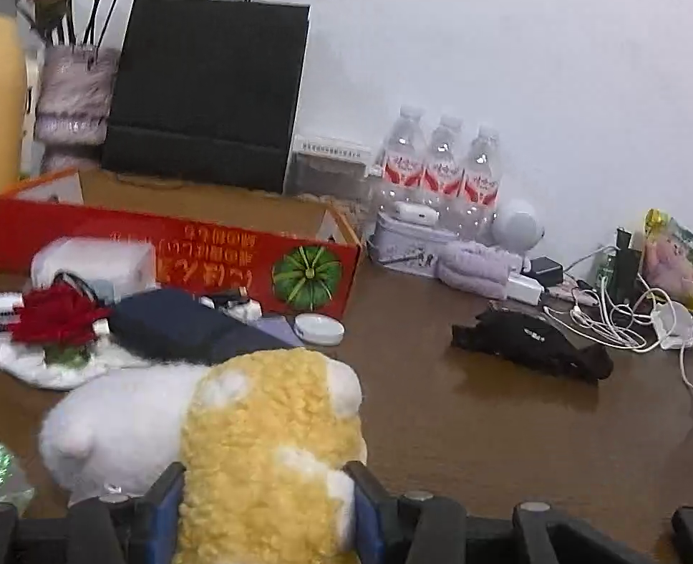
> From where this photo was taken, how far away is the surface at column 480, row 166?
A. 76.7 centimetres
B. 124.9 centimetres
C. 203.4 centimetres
A
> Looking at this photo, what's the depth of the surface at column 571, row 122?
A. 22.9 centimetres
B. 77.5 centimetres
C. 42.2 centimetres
B
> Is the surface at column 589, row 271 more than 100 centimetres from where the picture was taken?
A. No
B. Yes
A
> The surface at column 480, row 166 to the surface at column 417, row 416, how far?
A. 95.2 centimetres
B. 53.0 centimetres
B
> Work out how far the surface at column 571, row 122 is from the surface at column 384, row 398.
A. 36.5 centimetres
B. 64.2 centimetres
B
